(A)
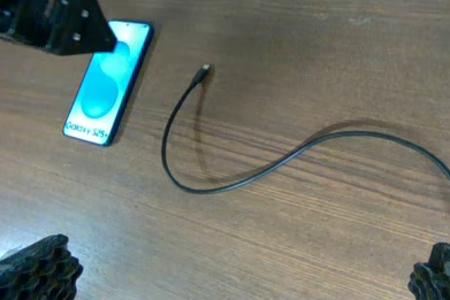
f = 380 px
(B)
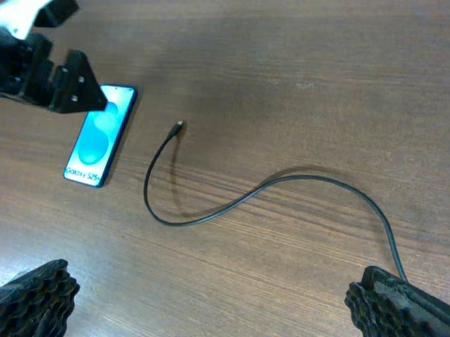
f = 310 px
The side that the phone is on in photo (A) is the left.
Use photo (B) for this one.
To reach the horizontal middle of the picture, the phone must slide right.
